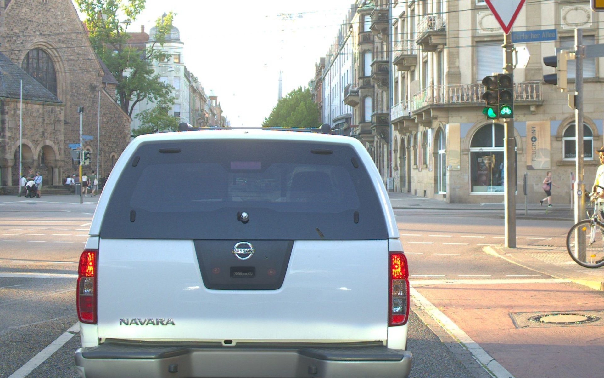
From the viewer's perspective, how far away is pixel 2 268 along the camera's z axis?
1654cm

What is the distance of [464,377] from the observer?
26.7 ft

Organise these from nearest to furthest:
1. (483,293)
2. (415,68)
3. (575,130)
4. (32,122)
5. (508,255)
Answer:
(483,293), (508,255), (575,130), (415,68), (32,122)

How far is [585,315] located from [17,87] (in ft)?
228

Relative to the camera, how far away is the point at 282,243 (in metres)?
5.56

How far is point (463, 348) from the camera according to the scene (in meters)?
9.48

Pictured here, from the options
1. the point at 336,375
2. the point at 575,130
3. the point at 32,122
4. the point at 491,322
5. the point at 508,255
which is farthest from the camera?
the point at 32,122

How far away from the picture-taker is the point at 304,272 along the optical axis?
18.1 ft

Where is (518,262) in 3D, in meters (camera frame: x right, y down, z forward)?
(3.52, 1.24, 17.37)

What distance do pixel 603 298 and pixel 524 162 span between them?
39.0 metres

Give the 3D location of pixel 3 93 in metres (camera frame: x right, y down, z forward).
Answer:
(-20.63, -6.31, 75.02)

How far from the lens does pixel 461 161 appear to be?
51.2 meters

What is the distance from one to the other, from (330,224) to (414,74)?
62.8 metres

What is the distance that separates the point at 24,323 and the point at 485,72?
4243cm

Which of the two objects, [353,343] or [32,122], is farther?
[32,122]

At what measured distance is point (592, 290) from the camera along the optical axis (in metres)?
12.9

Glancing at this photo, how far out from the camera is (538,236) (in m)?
23.5

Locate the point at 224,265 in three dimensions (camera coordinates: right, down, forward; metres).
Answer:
(-0.38, 0.40, 5.46)

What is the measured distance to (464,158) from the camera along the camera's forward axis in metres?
51.2

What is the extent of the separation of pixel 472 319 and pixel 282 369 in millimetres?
5751

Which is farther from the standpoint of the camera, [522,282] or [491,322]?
[522,282]

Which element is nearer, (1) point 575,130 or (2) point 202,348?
(2) point 202,348

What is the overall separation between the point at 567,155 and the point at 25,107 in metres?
41.2
